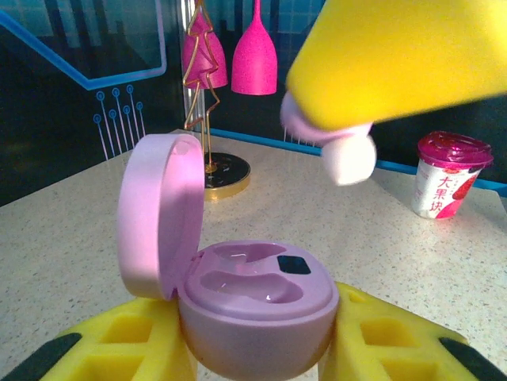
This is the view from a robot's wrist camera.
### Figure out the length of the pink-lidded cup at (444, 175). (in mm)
123 mm

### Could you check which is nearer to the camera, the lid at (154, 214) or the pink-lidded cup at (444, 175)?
the lid

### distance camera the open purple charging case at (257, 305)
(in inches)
2.4 in

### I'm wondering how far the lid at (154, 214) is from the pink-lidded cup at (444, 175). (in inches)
17.7 in

